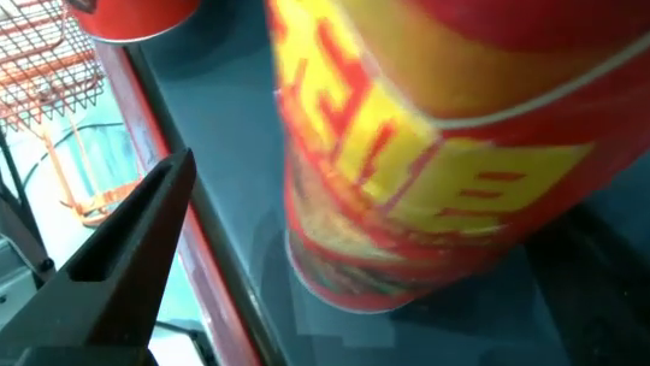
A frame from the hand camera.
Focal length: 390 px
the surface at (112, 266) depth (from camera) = 8 centimeters
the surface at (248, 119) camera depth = 21 centimeters
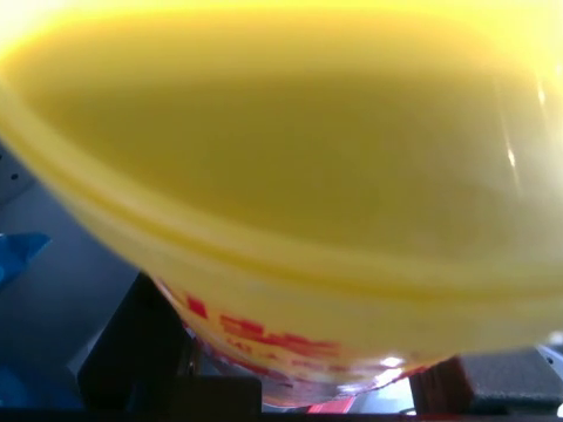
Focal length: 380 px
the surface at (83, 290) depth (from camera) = 27 centimeters
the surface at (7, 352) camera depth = 24 centimeters
